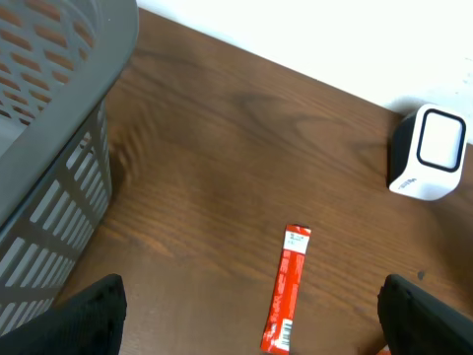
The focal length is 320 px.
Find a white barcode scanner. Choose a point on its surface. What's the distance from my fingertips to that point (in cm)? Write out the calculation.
Where the fingertips would meet: pixel (249, 291), depth ≈ 9.5 cm
White barcode scanner: pixel (428, 148), depth ≈ 45.5 cm
Ahead = object depth - fingertip depth = 45.5 - 9.5 = 36.0 cm
Right of the fingertips ≈ 25.2 cm
Down from the fingertips ≈ -7.6 cm
Distance = √(ahead² + right² + down²) = √(36.0² + 25.2² + (-7.6)²) = 44.6 cm
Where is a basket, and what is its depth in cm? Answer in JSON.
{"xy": [31, 54], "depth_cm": 24.8}
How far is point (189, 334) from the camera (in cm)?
36.3
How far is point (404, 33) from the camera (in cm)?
43.6
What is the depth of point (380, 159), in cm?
51.9
